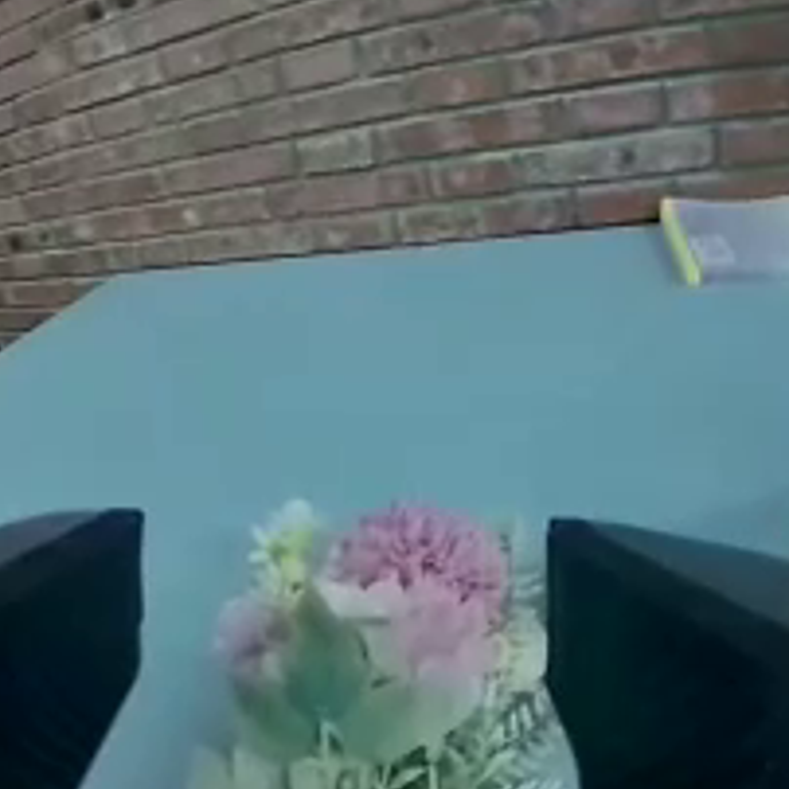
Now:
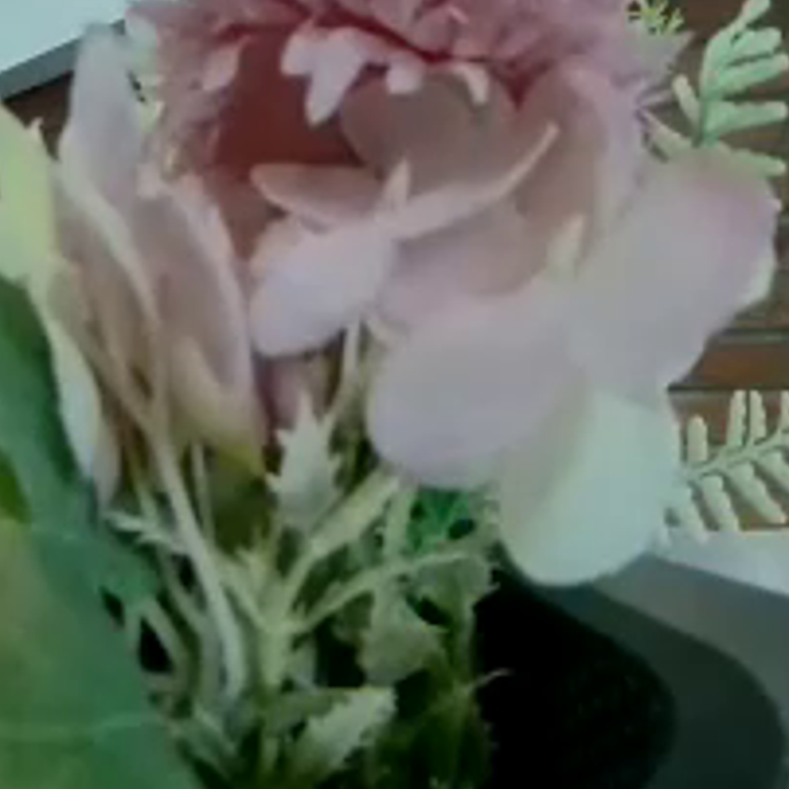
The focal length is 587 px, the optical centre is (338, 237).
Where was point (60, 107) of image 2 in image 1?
out of view
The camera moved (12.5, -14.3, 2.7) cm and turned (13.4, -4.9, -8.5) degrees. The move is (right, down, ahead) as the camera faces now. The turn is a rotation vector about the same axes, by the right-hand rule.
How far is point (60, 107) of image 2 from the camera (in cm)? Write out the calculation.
Same point in image 1: out of view, so can't triangulate
Depth ≈ 94.8 cm
